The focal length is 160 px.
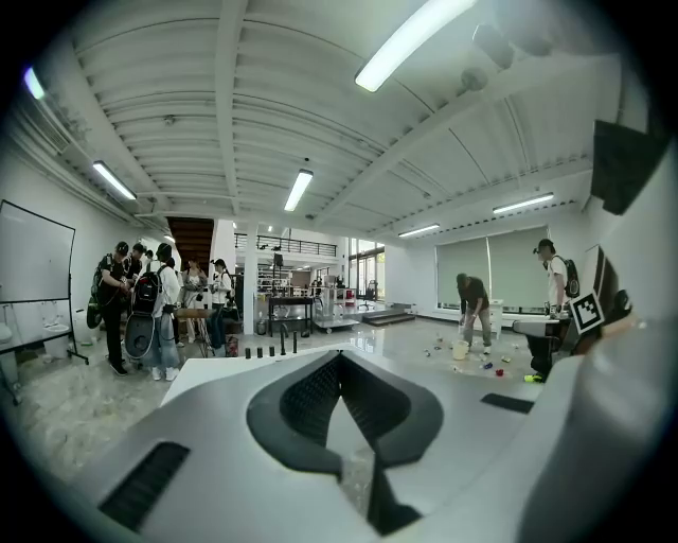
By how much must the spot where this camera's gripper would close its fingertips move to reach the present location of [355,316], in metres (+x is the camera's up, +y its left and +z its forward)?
(-1.366, -0.540, 4.694)

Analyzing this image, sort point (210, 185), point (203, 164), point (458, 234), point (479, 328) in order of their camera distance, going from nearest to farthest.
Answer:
point (203, 164) → point (210, 185) → point (479, 328) → point (458, 234)

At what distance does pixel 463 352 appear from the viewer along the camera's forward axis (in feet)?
6.543

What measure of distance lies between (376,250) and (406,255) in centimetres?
117.3

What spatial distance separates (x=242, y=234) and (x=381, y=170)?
208.60 inches

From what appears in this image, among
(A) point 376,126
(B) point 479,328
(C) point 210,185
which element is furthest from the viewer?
(B) point 479,328

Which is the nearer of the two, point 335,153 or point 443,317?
point 335,153

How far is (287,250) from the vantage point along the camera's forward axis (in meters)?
5.525

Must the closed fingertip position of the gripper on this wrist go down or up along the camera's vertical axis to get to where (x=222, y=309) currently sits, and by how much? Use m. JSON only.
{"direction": "down", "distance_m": 0.657}

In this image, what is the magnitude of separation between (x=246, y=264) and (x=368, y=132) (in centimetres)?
339.1

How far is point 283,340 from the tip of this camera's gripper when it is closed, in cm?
137.2

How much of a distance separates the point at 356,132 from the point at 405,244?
496.6cm

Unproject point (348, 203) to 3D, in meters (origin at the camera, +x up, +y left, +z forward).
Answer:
(1.431, -0.219, 3.225)

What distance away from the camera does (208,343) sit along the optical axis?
7.498 ft

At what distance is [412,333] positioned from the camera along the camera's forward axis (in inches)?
142.27

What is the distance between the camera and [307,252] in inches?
226.58

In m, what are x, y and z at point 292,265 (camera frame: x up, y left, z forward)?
(0.186, 1.664, 5.814)

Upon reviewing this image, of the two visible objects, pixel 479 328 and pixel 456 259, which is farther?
pixel 456 259

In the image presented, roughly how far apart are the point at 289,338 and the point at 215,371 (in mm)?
2476

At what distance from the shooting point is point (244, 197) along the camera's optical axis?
8.513 ft

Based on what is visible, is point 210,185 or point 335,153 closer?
point 335,153

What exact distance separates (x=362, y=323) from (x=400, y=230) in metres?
3.066

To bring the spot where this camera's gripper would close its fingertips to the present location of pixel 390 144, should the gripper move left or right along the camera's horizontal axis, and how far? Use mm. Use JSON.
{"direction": "right", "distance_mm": 642}

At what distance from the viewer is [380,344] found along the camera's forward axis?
3.013 metres

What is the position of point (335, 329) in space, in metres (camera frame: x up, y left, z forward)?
(-1.557, 0.063, 4.088)

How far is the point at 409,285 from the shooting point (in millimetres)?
5750

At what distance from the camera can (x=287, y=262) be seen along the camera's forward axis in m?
5.606
